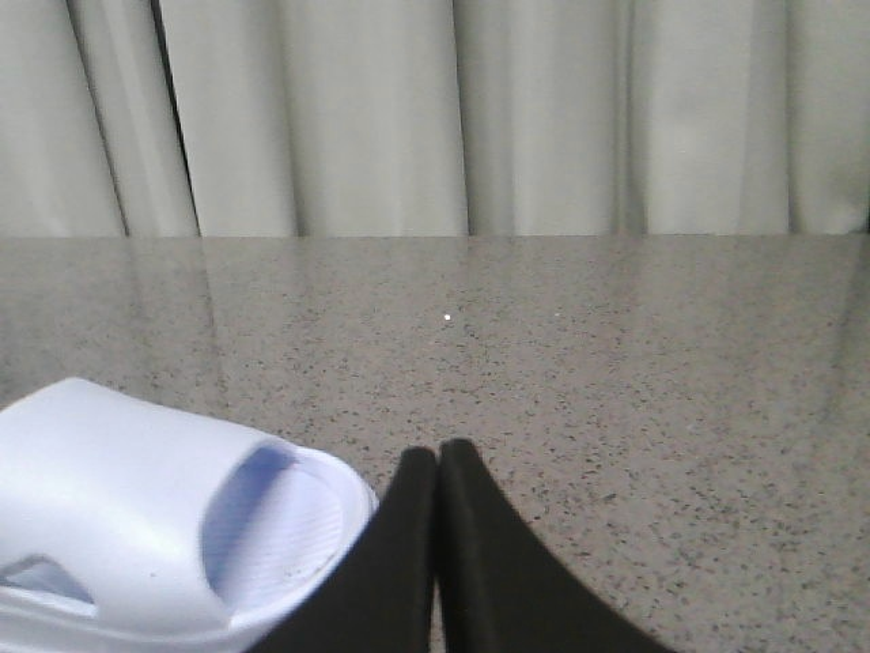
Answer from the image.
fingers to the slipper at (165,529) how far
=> 11.4 cm away.
